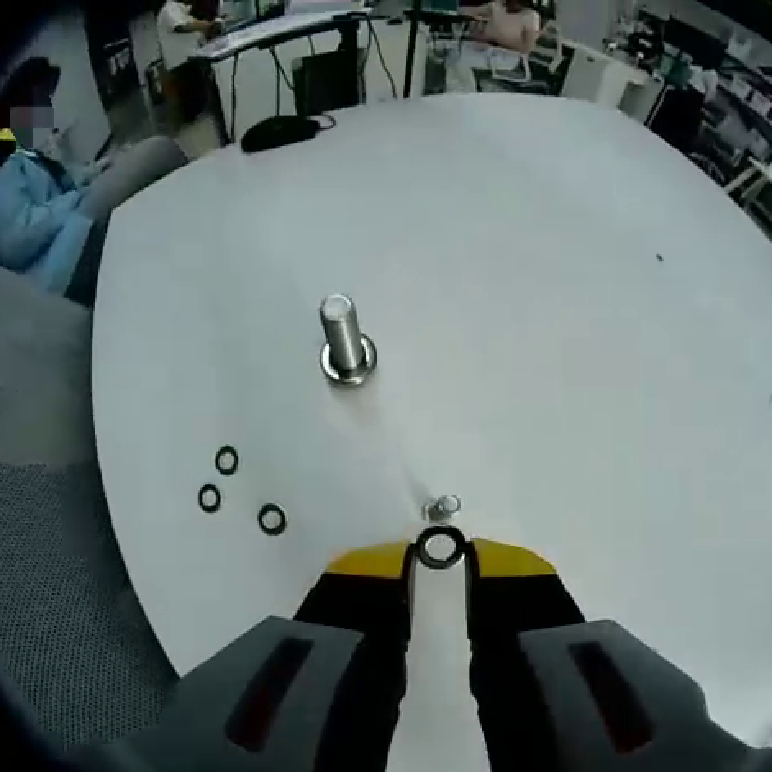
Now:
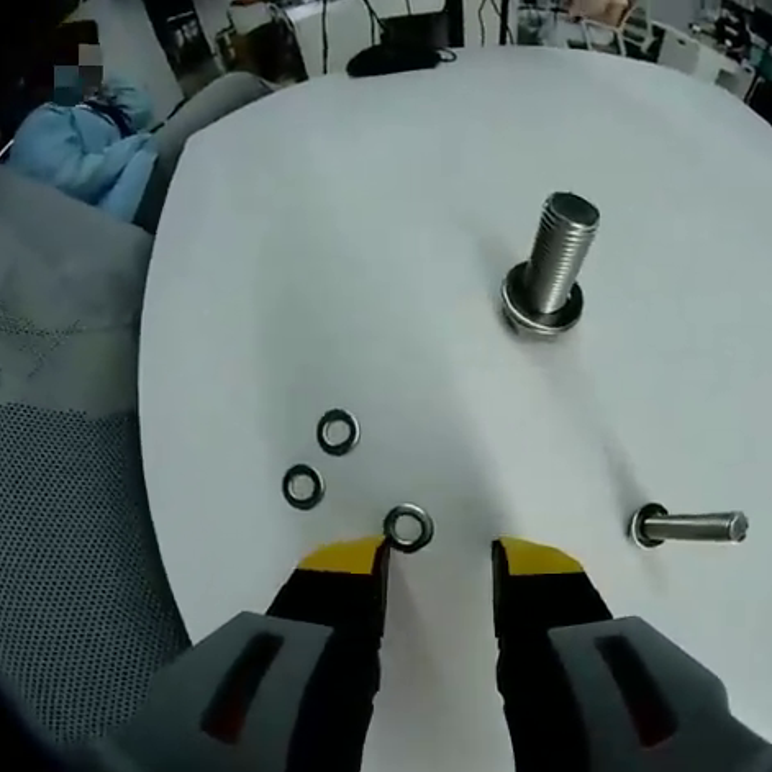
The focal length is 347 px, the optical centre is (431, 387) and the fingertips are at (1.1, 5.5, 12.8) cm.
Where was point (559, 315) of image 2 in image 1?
[360, 369]
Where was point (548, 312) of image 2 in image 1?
[350, 369]
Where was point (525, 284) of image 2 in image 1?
[331, 352]
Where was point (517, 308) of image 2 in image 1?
[330, 369]
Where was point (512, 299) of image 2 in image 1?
[328, 362]
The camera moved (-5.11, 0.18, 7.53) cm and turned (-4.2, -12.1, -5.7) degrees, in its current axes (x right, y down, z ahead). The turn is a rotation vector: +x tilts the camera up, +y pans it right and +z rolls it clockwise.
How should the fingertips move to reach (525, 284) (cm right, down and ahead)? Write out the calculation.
In image 1: (331, 352)
Lens distortion: too large to triangulate
Estimated depth ≈ 13.3 cm
Right of the camera ≈ 3.8 cm
Down from the camera ≈ -4.2 cm
Offset = (right, down, depth) - fingertips = (3.8, -4.2, 13.3) - (1.1, 5.5, 12.8) = (2.7, -9.7, 0.5) cm
Is that point where the fingertips would close? no
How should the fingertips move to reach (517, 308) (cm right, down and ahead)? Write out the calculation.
In image 1: (330, 369)
Lens distortion: small
With the camera's turn undone = (330, 369) rotated by (4.2, 12.1, 5.7) degrees = (409, 338)
Disparity in x = 409 - 517 = -108 px
Pixels from centre = 409 - 431 = -22 px
Depth = (focal length × move right - pixels from centre × move ahead) / disparity = (347 × (-5.11) - (-22) × 7.53) / (-108) = (-1773.17 - (-165.66)) / (-108) = -1607.51 / (-108) = 14.9 cm
Right of the camera ≈ 3.8 cm
Down from the camera ≈ -3.5 cm
Offset = (right, down, depth) - fingertips = (3.8, -3.5, 14.9) - (1.1, 5.5, 12.8) = (2.7, -9.0, 2.1) cm
Is that point where the fingertips would close? no
